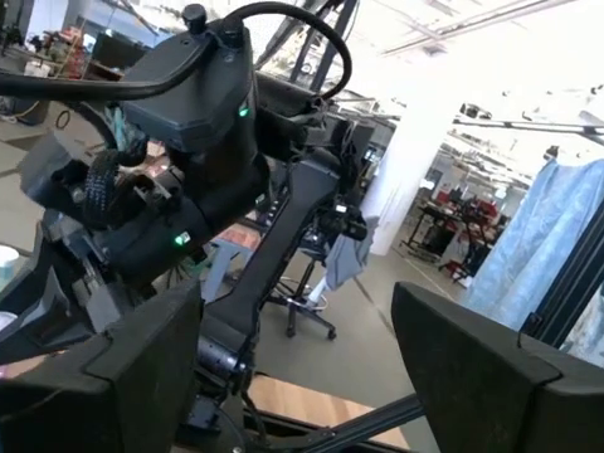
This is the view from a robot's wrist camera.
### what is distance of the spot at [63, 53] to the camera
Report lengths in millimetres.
4353 millimetres

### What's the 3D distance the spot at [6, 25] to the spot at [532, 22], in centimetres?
529.5 centimetres

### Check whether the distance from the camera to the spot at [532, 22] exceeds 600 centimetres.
no

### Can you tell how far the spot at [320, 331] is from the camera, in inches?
115.8 inches

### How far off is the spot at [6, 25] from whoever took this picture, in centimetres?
412.5 centimetres

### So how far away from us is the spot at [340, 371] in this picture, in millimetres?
2533 millimetres

